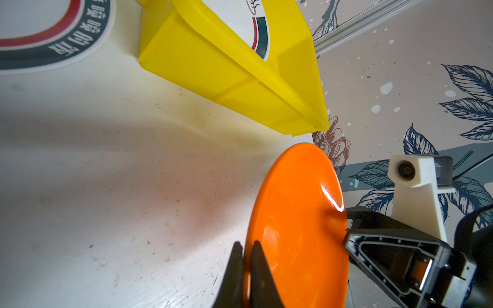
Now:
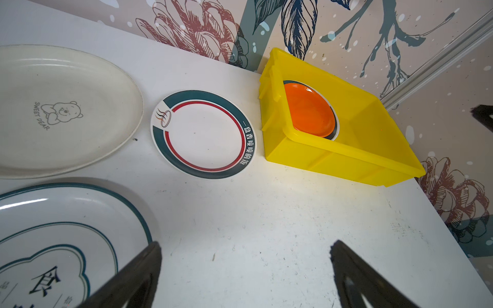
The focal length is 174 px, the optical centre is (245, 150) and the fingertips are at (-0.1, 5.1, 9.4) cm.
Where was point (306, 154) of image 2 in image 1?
[217, 72]
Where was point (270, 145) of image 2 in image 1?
[149, 34]
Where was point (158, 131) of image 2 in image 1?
out of view
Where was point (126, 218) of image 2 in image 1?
out of view
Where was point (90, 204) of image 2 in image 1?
out of view
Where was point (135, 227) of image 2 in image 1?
out of view
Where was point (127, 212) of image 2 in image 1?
out of view
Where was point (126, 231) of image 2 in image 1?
out of view
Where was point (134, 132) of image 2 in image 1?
out of view
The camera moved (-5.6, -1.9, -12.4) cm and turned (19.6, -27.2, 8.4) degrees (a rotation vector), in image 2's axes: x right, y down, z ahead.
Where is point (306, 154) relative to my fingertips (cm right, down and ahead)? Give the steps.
Same point in image 1: (217, 72)
Lens distortion: small, but non-square pixels can throw off triangulation
Estimated depth ≈ 31.5 cm
Right of the camera = (x − centre x) × depth ÷ focal length = (306 − 245) × 31.5 ÷ 174 = 11.0 cm
Down from the camera = (y − centre y) × depth ÷ focal length = (154 − 150) × 31.5 ÷ 174 = 0.7 cm
Offset = (right, down, depth) − fingertips = (11.0, 0.7, 31.5) − (-0.1, 5.1, 9.4) = (11.1, -4.4, 22.1) cm
Would the fingertips close on that exact spot? no
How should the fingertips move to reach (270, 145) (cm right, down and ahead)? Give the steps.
Same point in image 1: (149, 34)
Lens distortion: small
With the camera's turn undone = (149, 34) rotated by (-19.6, 27.2, -8.4) degrees = (238, 121)
Parallax in x = 238 − 270 = -32 px
Pixels from centre = 238 − 245 = -7 px
Depth = (focal length × move right − pixels from centre × move ahead) ÷ parallax = (174 × (-5.6) − (-7) × (-12.4)) ÷ (-32) = (-974.4 − 86.8) ÷ (-32) = -1061.2 ÷ (-32) = 33.2 cm
Right of the camera = (x − centre x) × depth ÷ focal length = (270 − 245) × 33.2 ÷ 174 = 4.8 cm
Down from the camera = (y − centre y) × depth ÷ focal length = (145 − 150) × 33.2 ÷ 174 = -1.0 cm
Offset = (right, down, depth) − fingertips = (4.8, -1.0, 33.2) − (-0.1, 5.1, 9.4) = (4.9, -6.1, 23.8) cm
Would the fingertips close on that exact spot? no
